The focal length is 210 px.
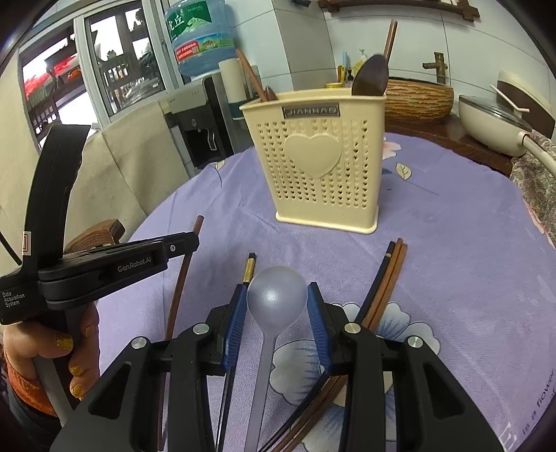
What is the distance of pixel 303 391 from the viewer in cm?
13.1

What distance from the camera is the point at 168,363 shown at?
5.9 centimetres

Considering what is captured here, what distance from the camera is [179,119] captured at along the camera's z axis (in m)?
0.783

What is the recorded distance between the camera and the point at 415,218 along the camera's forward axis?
0.764 feet

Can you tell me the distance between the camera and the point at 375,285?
0.182m

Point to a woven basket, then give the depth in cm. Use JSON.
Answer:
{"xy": [419, 99], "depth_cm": 42.6}

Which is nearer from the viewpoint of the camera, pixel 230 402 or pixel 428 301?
pixel 230 402

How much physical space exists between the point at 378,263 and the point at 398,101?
22.10 inches

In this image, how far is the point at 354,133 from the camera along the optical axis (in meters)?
0.162

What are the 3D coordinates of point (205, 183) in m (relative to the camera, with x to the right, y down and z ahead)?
(-0.151, -0.107, 0.420)

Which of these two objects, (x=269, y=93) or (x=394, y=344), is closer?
(x=394, y=344)

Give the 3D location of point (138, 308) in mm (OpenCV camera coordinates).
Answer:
(-179, 95, 218)

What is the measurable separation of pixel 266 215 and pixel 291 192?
0.064m

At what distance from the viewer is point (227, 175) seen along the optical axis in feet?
1.368

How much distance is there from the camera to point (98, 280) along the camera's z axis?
0.073m

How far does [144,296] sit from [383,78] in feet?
1.144

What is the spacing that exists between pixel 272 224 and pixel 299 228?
0.038m
